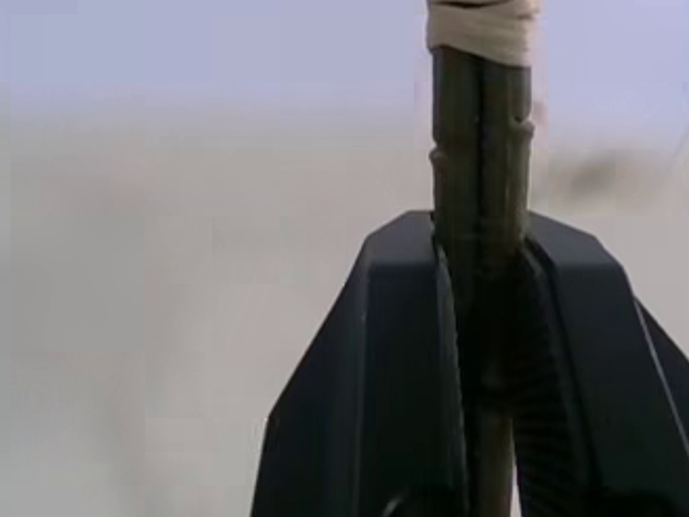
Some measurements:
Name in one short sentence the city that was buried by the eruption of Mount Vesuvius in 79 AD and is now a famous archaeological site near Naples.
The city was Pompeii.
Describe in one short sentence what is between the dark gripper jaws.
A pair of dark, greenish-brown stem-like sticks is held between the jaws.
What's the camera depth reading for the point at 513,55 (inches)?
~3.2 in
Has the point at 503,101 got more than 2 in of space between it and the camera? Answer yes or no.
yes
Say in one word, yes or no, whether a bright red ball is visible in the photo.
No
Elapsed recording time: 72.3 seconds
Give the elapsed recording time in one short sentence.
The elapsed recording time is 72.3 seconds.
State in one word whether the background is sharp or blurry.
Blurry
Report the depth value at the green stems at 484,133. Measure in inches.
~3.3 in
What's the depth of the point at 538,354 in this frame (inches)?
~2.9 in
